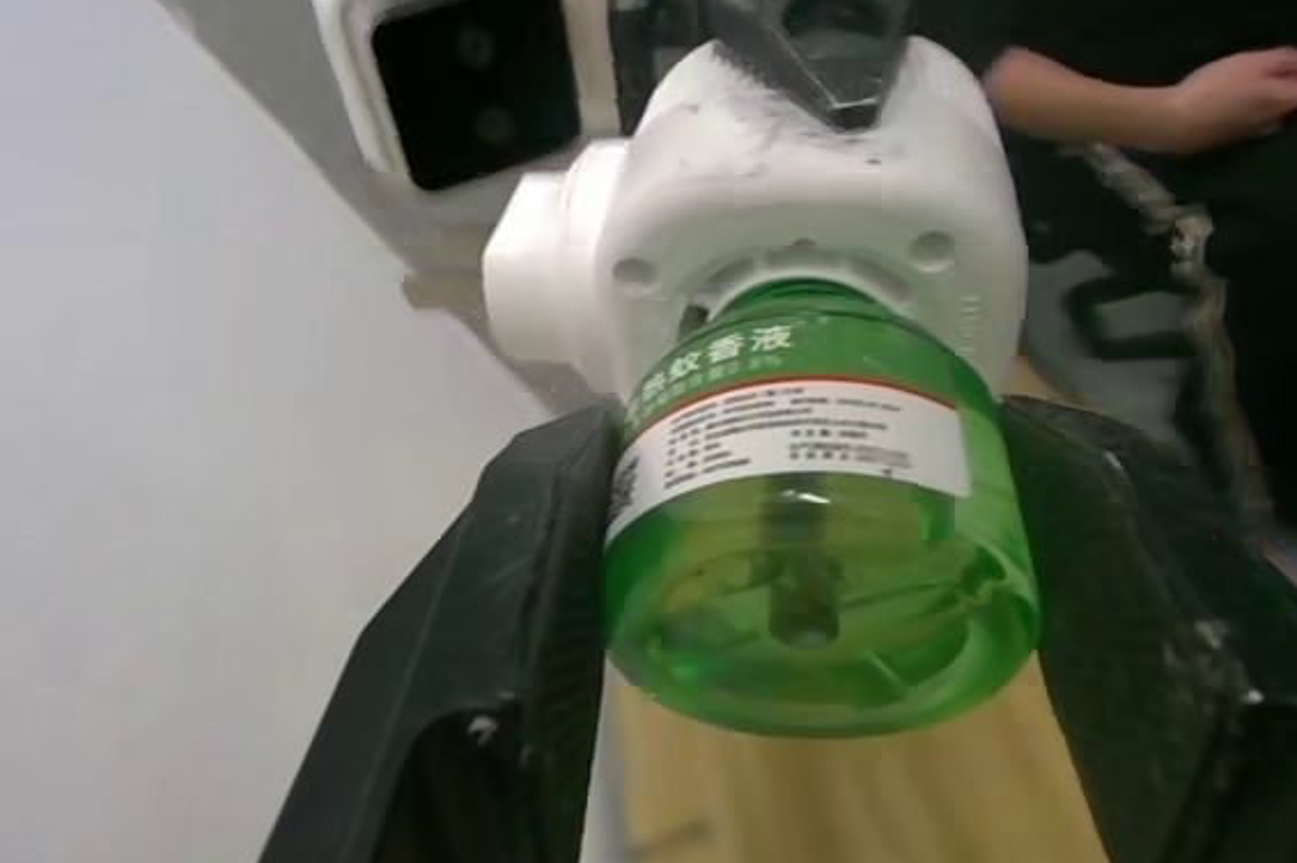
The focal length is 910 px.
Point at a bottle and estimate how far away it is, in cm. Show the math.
Location: (804, 531)
Edge pixels: (611, 509), (1020, 509)
Size in the image = 1020 - 611 = 409 px
Physical size ≈ 3.5 cm
Depth = focal length * physical size / size in the image = 910 * 3.5 / 409 = 7.8 cm
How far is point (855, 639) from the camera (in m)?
0.081
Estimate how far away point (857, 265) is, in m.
0.103
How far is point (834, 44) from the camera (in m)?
0.106
